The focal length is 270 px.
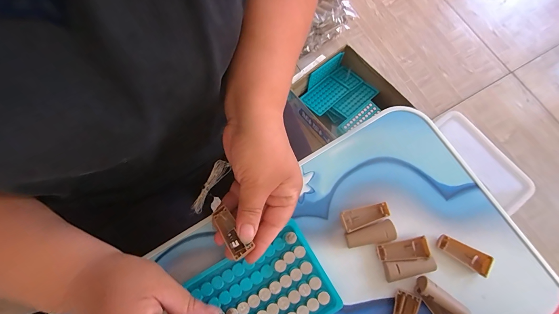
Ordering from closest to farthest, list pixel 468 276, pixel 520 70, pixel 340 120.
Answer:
pixel 468 276
pixel 340 120
pixel 520 70

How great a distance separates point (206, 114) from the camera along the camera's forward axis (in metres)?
0.261

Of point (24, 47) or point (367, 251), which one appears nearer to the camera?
point (24, 47)

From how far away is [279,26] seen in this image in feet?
0.819

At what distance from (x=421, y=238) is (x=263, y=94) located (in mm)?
213

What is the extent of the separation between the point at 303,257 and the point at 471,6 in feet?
3.919

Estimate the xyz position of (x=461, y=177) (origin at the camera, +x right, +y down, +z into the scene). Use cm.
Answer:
(19.8, 2.3, 29.6)

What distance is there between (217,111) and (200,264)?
0.155m

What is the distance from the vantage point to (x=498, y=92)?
90.4 centimetres

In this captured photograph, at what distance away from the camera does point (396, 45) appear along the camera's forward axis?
95.8cm

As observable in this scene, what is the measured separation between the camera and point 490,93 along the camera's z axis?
91.0 centimetres

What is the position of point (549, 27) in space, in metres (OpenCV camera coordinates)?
(0.963, -0.461, 0.972)

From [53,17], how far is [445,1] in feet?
3.964

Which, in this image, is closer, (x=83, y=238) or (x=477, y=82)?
(x=83, y=238)

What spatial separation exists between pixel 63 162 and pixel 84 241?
3.48 inches

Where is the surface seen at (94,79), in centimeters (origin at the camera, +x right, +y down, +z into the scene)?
(-12.0, -5.0, 17.7)

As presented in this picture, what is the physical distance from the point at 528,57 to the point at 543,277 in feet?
3.289

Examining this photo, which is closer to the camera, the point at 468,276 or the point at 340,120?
the point at 468,276

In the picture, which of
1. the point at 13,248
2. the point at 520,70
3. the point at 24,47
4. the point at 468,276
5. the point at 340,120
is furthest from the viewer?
the point at 520,70

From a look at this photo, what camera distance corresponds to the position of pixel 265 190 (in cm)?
23.5

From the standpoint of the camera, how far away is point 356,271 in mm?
275

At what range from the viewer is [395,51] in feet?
3.121

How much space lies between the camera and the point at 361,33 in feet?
3.142
